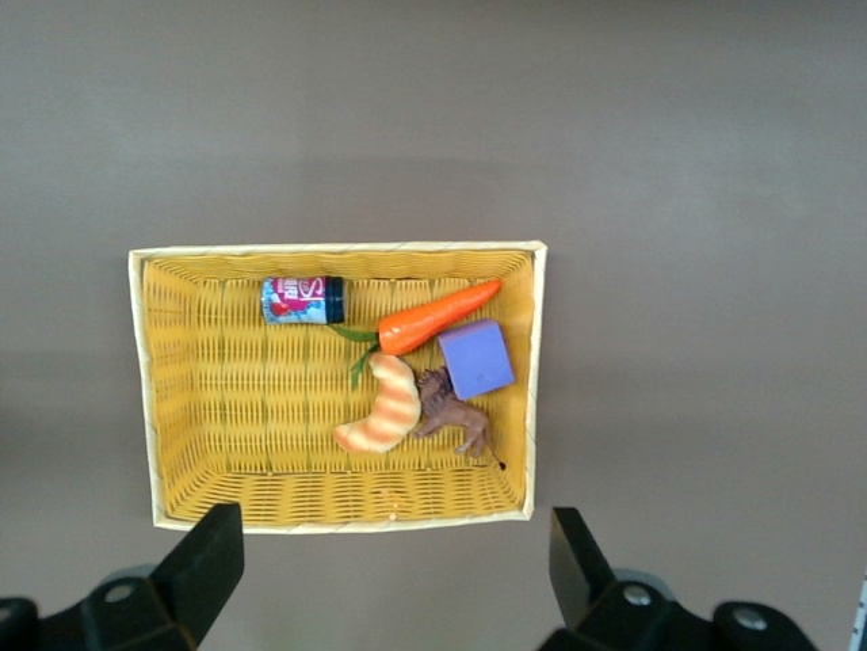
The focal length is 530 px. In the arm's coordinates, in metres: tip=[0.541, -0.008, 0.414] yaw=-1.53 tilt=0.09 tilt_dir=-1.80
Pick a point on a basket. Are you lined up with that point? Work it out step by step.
Basket: at (245, 396)
Going straight down, the gripper lands at: (392, 335)
Error right in the picture ≈ -0.160 m
Error up in the picture ≈ -0.069 m
Picture right, in the arm's axes = (cos(yaw), sin(yaw)) = (cos(-1.53), sin(-1.53)) = (0.041, -0.999)
Picture up, in the arm's axes = (-sin(yaw), cos(yaw)) = (0.999, 0.041)
Move = error right × picture right + error up × picture up = -0.160 × (0.041, -0.999) + (-0.069) × (0.999, 0.041) = (-0.075, 0.157) m
New position = tip + move = (0.541, -0.008) + (-0.075, 0.157) = (0.466, 0.149) m
Length of the move = √((-0.075)² + 0.157²) = 0.174 m
Lined up (within 0.02 m)? 0.174 ≥ 0.02, so no
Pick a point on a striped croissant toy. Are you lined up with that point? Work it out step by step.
Striped croissant toy: at (396, 414)
Going straight down, the gripper lands at: (392, 335)
Error right in the picture ≈ 0.002 m
Error up in the picture ≈ -0.083 m
Picture right, in the arm's axes = (cos(yaw), sin(yaw)) = (cos(-1.53), sin(-1.53)) = (0.041, -0.999)
Picture up, in the arm's axes = (-sin(yaw), cos(yaw)) = (0.999, 0.041)
Move = error right × picture right + error up × picture up = 0.002 × (0.041, -0.999) + (-0.083) × (0.999, 0.041) = (-0.083, -0.005) m
New position = tip + move = (0.541, -0.008) + (-0.083, -0.005) = (0.458, -0.013) m
Length of the move = √((-0.083)² + (-0.005)²) = 0.083 m
Lined up (within 0.02 m)? 0.083 ≥ 0.02, so no
